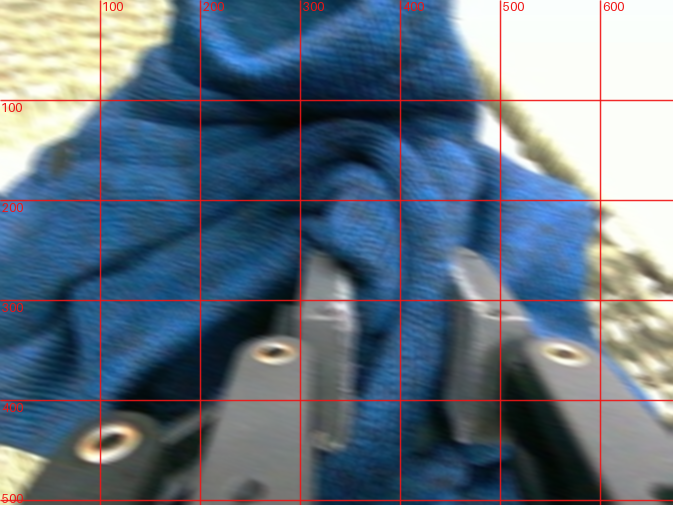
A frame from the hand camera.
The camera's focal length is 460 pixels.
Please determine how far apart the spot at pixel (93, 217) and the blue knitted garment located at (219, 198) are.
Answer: 0.030m.
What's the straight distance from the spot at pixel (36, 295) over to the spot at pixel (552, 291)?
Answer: 0.133m.
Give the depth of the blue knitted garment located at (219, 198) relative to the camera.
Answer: 0.109m.
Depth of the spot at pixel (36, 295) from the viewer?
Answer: 0.109m.
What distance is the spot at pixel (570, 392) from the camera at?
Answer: 0.063m.
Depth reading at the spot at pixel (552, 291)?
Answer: 0.127m.
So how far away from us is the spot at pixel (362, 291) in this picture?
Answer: 0.090m.
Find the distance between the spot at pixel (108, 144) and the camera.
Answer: 0.124m.
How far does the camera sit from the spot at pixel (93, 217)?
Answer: 0.109m.
